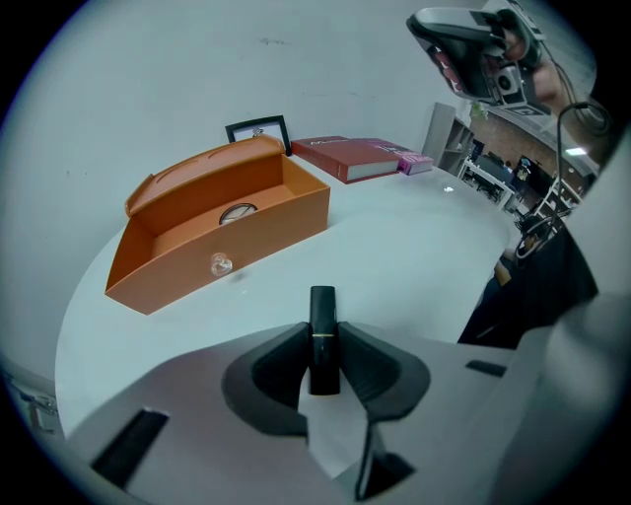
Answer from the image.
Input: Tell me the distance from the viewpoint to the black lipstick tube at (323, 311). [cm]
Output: 11.3cm
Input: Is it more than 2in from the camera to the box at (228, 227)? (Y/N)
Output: Y
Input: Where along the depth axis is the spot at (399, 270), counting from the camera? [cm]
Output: 14.6cm
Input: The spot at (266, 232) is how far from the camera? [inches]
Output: 5.2in
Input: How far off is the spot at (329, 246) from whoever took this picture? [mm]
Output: 165mm
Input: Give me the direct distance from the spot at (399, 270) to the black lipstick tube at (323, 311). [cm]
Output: 9.2cm
